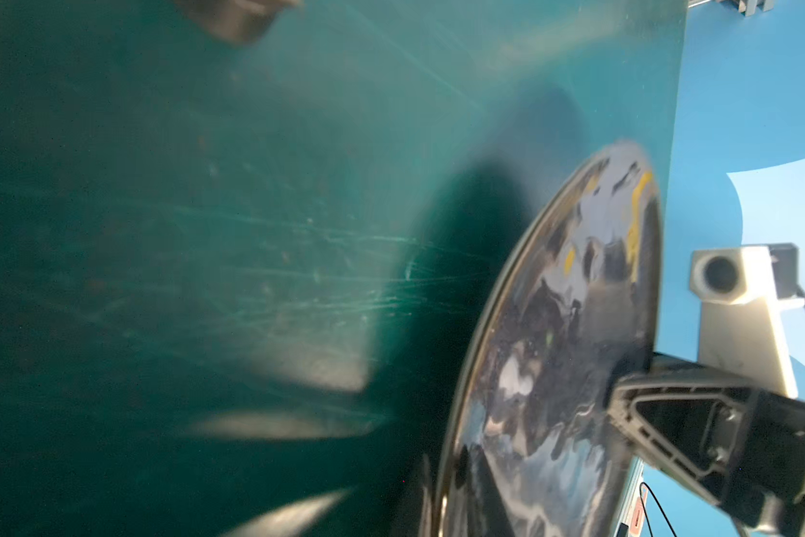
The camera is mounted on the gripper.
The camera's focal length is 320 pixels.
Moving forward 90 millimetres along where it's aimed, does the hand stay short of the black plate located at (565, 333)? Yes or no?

no

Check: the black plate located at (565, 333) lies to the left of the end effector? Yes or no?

no

